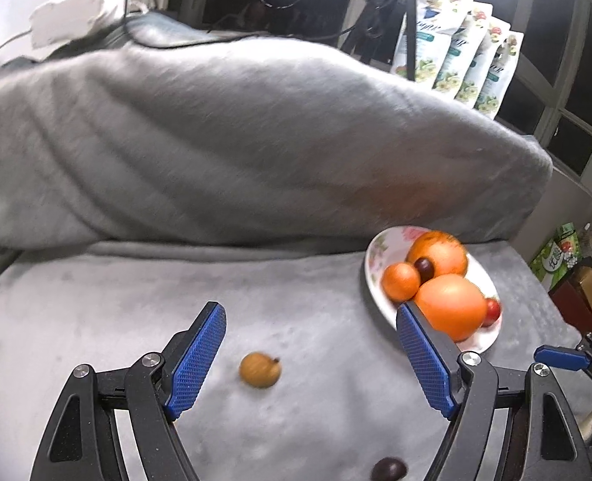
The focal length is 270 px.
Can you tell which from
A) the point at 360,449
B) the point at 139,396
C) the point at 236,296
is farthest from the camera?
the point at 236,296

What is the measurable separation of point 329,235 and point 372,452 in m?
0.211

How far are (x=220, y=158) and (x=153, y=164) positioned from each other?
0.175 feet

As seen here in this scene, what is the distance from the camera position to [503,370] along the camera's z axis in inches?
2.44

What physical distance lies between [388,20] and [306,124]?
0.194 metres

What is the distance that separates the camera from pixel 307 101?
0.558 ft

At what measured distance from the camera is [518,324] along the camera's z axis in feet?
0.839

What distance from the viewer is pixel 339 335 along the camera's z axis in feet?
0.731

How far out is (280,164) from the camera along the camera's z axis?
7.77 inches

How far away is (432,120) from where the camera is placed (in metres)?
0.206

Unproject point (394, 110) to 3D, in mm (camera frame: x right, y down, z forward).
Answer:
(79, -107, 190)

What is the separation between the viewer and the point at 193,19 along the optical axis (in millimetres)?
687

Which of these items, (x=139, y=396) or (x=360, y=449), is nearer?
(x=139, y=396)

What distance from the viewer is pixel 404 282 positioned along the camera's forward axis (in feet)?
0.736

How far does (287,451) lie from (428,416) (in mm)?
120

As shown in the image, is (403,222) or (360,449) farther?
(403,222)

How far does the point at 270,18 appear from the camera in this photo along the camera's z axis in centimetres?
72.3

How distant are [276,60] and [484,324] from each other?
0.309 m

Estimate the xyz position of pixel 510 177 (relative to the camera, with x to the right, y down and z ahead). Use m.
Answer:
(0.312, -0.091, 0.289)

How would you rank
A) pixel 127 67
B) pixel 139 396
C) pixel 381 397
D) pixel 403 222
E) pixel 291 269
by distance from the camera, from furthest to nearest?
pixel 403 222 → pixel 291 269 → pixel 381 397 → pixel 127 67 → pixel 139 396

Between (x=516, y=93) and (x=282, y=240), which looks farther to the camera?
(x=516, y=93)

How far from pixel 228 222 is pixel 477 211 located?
33.4cm

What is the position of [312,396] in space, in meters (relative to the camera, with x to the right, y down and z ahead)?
(0.011, 0.119, 0.179)
